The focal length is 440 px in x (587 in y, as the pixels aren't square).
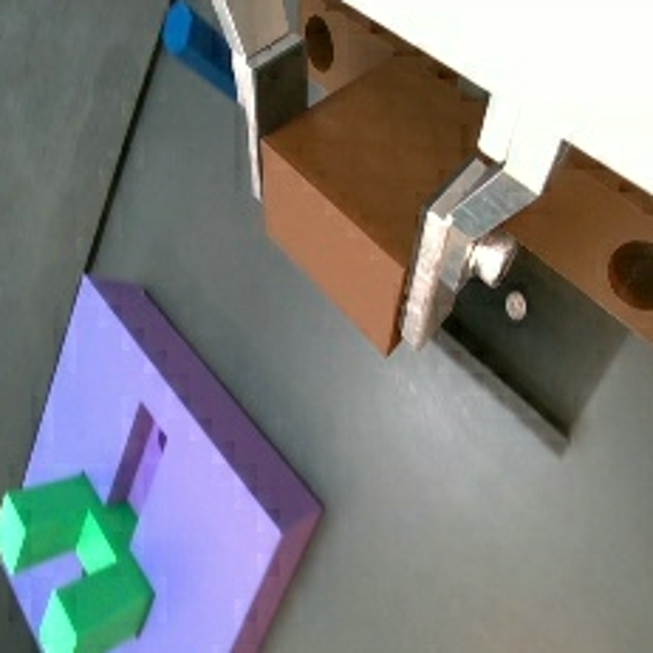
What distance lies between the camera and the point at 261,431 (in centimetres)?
32.8

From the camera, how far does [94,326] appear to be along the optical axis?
1.120 ft

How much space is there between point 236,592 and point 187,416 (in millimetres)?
88

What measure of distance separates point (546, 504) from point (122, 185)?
39.7cm

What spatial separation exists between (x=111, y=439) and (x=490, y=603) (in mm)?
272

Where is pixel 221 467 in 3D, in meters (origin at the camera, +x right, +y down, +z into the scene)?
(-0.066, 0.067, 0.276)

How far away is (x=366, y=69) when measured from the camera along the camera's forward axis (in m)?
0.211

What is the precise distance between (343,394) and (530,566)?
0.131 meters

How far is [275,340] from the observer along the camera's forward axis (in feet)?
1.065

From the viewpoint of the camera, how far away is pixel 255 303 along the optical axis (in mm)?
334

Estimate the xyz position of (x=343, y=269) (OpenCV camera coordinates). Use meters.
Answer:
(0.006, -0.014, 0.148)

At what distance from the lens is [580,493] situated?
230 mm

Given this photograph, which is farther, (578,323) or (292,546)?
(292,546)

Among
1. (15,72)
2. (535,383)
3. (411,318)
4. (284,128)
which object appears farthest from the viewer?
(15,72)

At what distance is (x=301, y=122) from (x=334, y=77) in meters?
0.081

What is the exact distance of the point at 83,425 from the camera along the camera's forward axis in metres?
0.346

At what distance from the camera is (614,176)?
15.5 cm

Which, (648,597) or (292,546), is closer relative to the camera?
(648,597)

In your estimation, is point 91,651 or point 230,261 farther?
point 230,261

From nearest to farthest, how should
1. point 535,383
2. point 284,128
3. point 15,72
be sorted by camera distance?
1. point 284,128
2. point 535,383
3. point 15,72

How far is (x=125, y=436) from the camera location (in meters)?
0.321

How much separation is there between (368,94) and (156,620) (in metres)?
0.288

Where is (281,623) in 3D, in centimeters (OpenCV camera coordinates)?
(-3.3, 16.0, 31.5)
